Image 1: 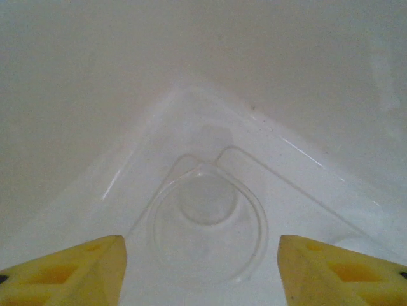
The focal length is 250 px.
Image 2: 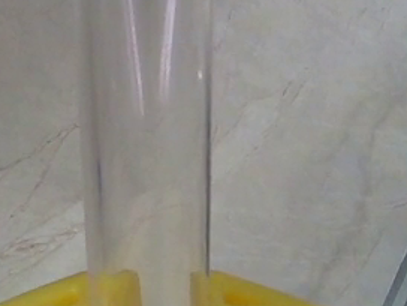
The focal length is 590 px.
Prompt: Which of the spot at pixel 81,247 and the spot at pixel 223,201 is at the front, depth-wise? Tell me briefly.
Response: That's the spot at pixel 81,247.

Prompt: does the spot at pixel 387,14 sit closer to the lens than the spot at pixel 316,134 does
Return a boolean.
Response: false

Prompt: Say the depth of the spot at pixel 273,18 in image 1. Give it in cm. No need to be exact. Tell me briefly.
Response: That's 15 cm.

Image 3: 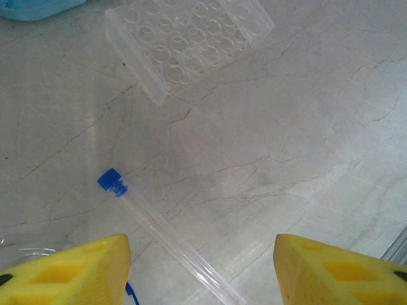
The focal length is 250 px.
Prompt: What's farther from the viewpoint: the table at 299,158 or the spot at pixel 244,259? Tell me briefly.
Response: The table at 299,158.

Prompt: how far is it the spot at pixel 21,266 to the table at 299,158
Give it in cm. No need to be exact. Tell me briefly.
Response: Somewhere around 24 cm.

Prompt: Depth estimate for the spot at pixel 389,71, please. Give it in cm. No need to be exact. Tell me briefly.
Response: About 33 cm from the camera.

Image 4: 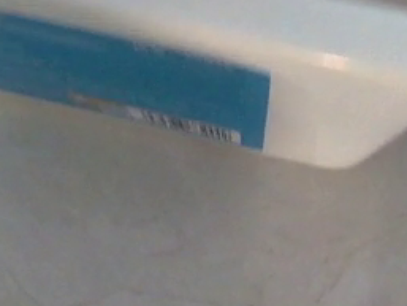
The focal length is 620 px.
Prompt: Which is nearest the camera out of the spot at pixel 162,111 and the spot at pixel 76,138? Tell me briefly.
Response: The spot at pixel 162,111, by the look of it.

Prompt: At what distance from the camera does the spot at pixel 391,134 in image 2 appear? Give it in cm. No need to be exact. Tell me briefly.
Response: It's roughly 32 cm from the lens.

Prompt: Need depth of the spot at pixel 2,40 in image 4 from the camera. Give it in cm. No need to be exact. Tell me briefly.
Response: The depth is 21 cm.

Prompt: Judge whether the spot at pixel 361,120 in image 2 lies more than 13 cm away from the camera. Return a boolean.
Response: true

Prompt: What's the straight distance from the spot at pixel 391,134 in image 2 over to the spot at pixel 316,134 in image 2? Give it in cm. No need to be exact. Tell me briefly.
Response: Roughly 5 cm in a straight line.

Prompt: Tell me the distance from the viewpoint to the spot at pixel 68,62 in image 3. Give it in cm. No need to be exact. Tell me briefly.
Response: It's about 20 cm away.

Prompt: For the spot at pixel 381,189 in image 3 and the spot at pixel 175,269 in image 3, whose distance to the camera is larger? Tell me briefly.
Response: The spot at pixel 381,189 in image 3 lies farther out.

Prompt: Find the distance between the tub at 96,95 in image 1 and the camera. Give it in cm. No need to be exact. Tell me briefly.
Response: It's about 16 cm away.

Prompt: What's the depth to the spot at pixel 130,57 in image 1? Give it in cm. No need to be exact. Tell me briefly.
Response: 16 cm or so.

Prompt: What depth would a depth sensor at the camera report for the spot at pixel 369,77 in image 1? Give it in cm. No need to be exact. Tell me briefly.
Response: Looks like 15 cm.

